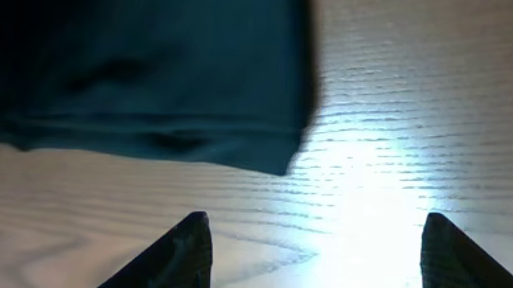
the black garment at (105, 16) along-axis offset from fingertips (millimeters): 198
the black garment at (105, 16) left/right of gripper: left
